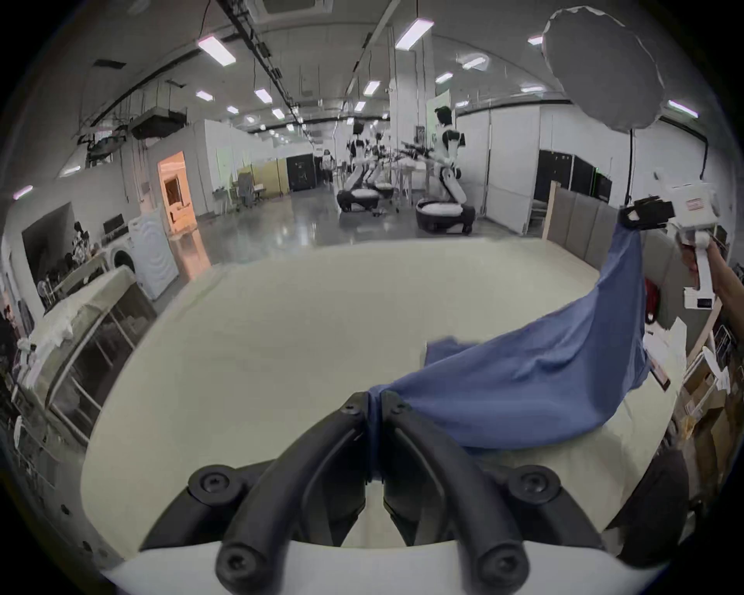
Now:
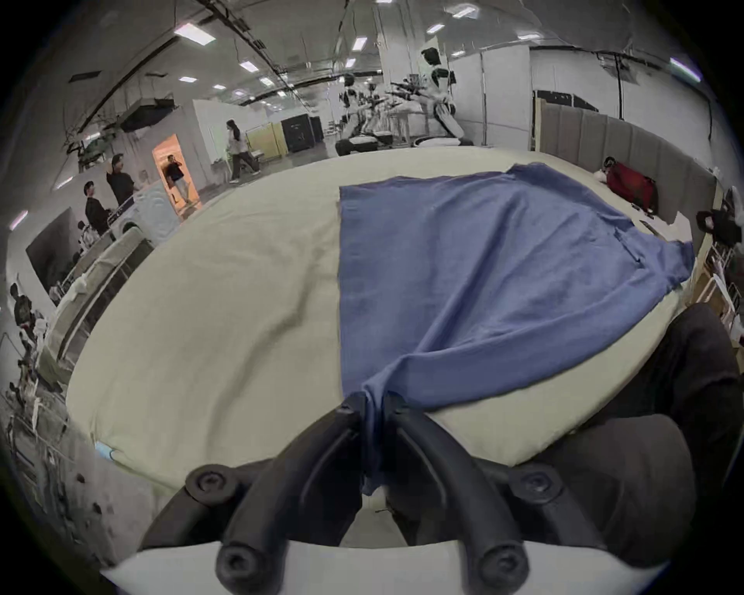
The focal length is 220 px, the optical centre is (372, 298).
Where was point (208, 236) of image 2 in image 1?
[211, 380]
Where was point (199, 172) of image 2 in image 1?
[200, 196]
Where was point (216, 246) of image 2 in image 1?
[228, 418]
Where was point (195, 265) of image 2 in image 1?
[210, 440]
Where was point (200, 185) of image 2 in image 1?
[199, 210]
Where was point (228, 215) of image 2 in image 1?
[229, 339]
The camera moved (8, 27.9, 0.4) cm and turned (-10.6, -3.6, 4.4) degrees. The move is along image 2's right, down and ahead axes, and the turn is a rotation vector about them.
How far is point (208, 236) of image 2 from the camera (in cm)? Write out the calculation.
In image 1: (211, 380)
Lens distortion: too large to triangulate
Estimated depth ≈ 42.0 cm
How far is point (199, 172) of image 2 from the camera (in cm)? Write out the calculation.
In image 1: (200, 196)
Lens distortion: too large to triangulate
Estimated depth ≈ 441.6 cm
